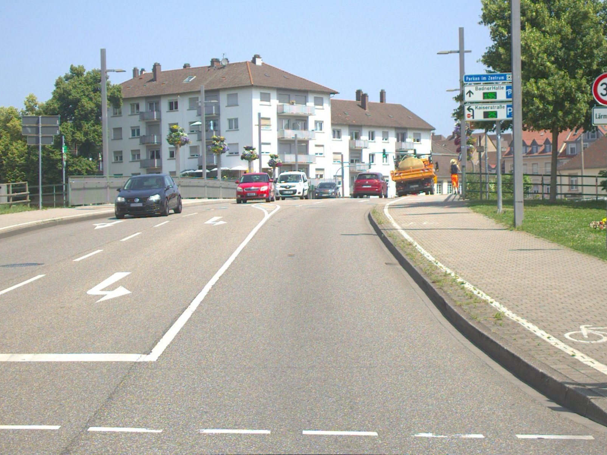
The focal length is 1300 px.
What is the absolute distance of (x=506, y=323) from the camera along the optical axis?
46.8 feet

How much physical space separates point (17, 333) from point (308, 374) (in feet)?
14.0

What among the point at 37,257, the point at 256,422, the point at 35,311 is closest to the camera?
the point at 256,422

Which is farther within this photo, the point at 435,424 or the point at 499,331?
the point at 499,331

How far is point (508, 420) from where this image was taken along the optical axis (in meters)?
9.36

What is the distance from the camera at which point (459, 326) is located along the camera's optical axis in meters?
15.3

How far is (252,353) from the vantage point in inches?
499

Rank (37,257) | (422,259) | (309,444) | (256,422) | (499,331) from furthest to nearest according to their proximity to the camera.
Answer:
(37,257) → (422,259) → (499,331) → (256,422) → (309,444)

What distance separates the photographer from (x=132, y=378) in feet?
36.1

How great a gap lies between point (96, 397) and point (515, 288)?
921 centimetres

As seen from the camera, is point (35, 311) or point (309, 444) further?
point (35, 311)

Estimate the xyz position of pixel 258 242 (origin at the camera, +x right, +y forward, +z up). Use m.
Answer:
(-1.01, 29.32, -0.34)

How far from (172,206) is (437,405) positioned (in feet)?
115

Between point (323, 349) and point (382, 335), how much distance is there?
1442 millimetres

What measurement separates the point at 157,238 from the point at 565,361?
20.2m

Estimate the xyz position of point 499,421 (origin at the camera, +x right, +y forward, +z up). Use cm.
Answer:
(139, 924, -137)

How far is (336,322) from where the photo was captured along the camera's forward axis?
15510 mm

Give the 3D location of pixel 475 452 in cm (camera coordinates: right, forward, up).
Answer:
(108, 816, -140)

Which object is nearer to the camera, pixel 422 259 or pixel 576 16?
pixel 422 259

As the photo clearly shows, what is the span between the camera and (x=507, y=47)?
4416cm

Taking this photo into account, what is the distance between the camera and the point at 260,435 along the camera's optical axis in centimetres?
867

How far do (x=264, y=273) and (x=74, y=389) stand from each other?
1160 cm

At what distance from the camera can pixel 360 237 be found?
3145 centimetres
